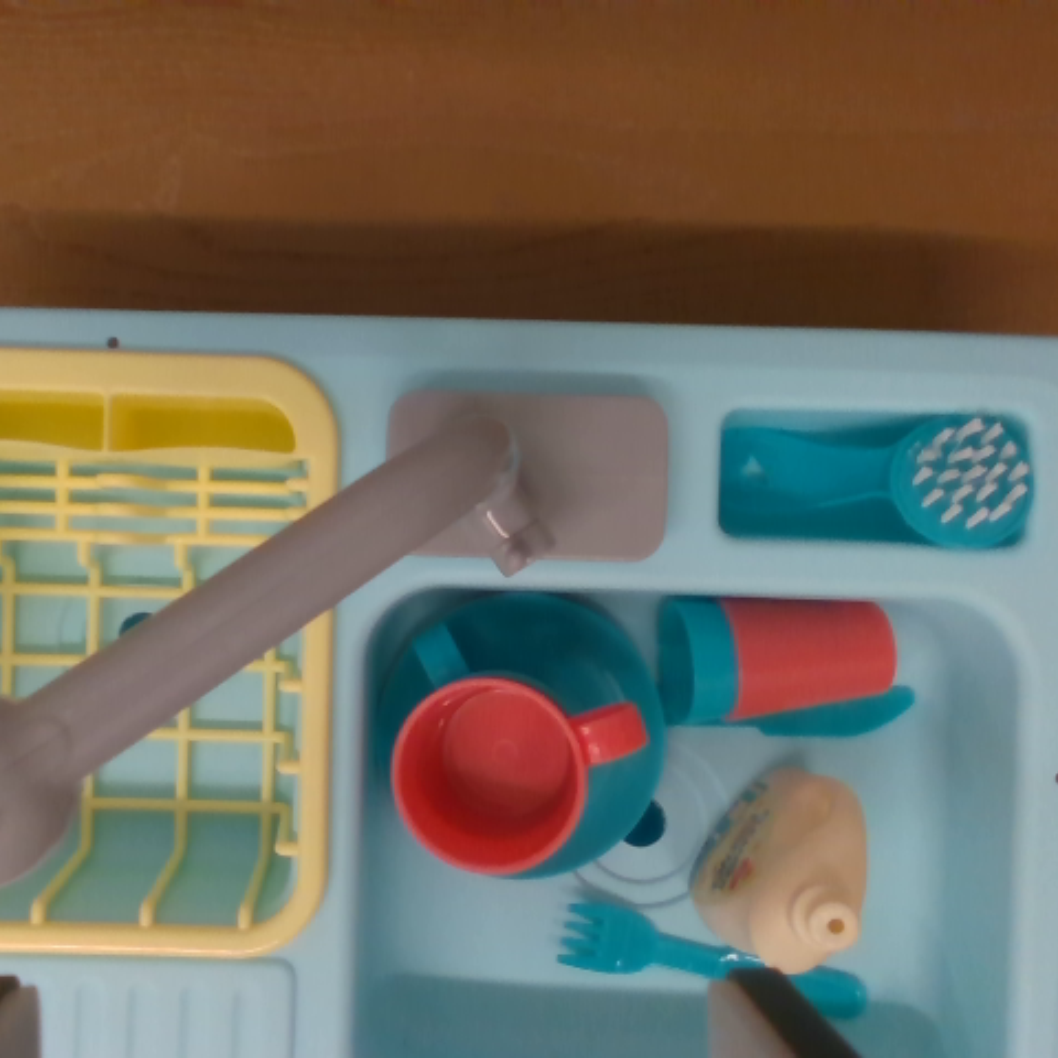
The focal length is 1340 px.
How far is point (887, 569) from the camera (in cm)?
40.7
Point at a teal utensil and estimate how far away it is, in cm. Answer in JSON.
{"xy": [616, 937], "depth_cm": 46.4}
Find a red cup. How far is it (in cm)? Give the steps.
Location: (492, 761)
Edge pixels: (393, 755), (587, 795)
Apparent span = √((587 − 393)² + (795 − 755)²) = 198 px
Physical span ≈ 5.9 cm
Depth = focal length × physical span / apparent span = 1340 × 5.9 / 198 = 39.9 cm
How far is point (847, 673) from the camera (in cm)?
43.7
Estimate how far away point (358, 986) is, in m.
0.425
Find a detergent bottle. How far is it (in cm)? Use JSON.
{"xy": [781, 869], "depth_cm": 39.9}
